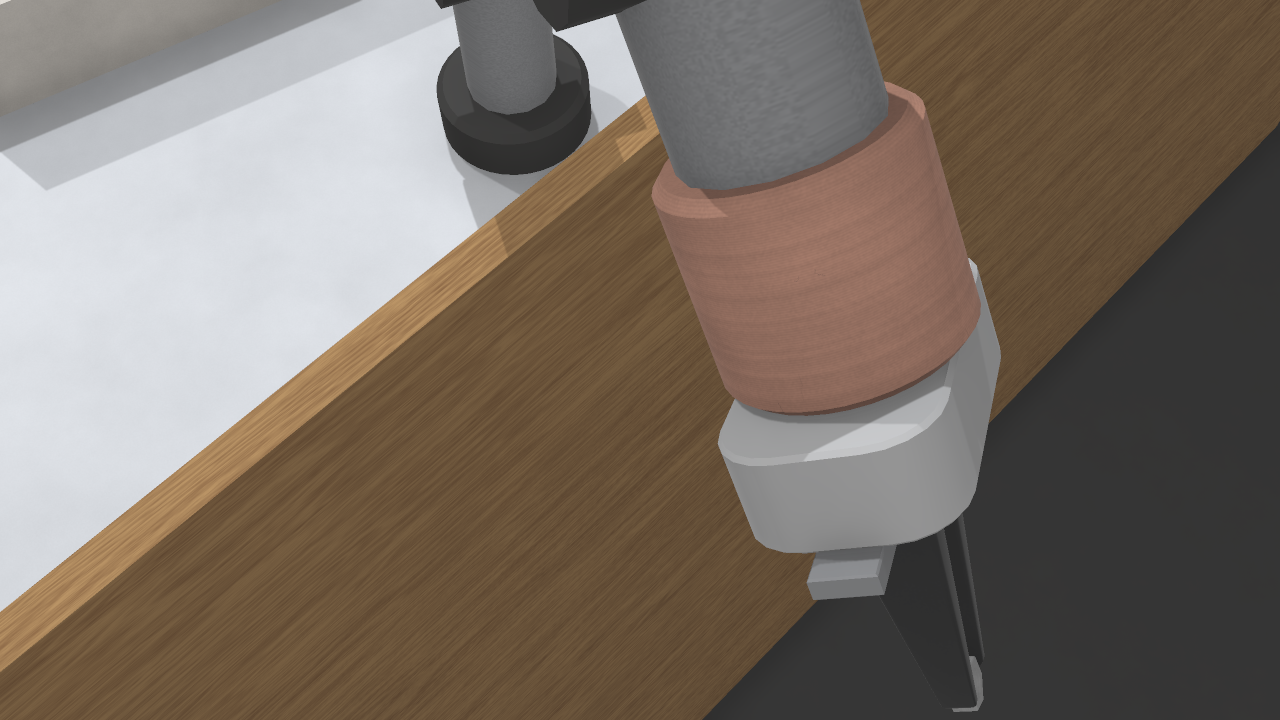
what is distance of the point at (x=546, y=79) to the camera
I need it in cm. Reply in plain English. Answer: The point at (x=546, y=79) has a depth from the camera of 78.1cm.
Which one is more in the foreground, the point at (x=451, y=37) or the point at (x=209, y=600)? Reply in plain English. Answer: Between the point at (x=209, y=600) and the point at (x=451, y=37), the nearer to the camera turns out to be the point at (x=209, y=600).
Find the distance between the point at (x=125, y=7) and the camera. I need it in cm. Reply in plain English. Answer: The distance between the lens and the point at (x=125, y=7) is 82.5cm.
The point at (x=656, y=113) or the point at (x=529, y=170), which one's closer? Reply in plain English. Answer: Of the point at (x=529, y=170) and the point at (x=656, y=113), the camera is closer to the point at (x=656, y=113).
